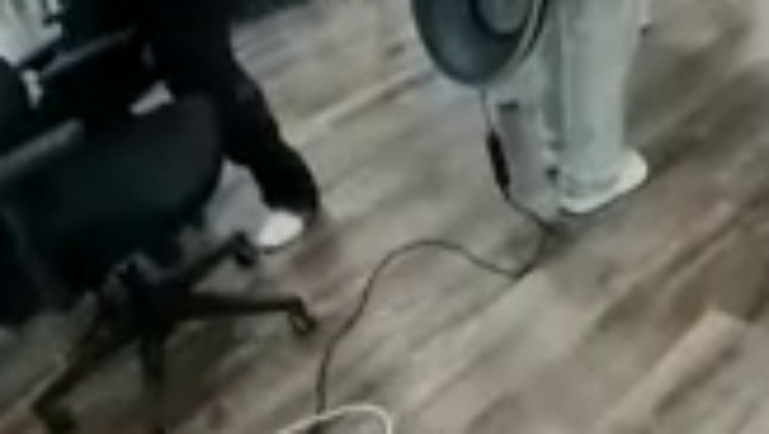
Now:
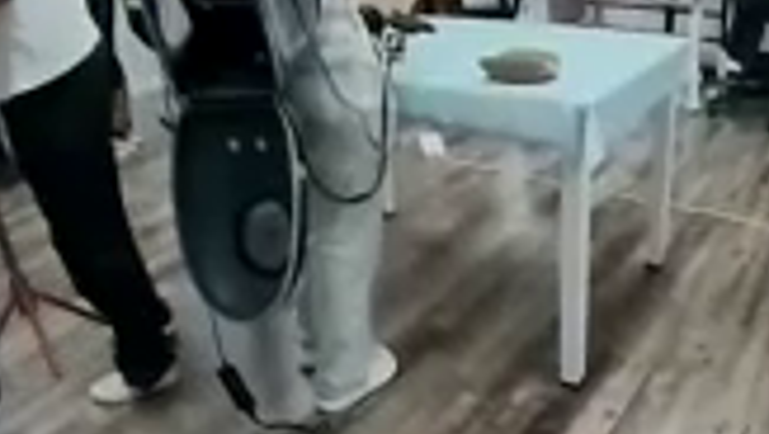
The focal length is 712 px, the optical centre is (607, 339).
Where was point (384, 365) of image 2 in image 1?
[634, 169]
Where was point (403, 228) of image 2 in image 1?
[657, 41]
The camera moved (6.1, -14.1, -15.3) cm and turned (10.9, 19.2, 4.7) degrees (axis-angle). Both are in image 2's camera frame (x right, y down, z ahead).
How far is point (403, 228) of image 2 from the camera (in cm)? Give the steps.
Same point in image 1: (657, 41)
Lens distortion: too large to triangulate
Depth by eye ≈ 259.2 cm
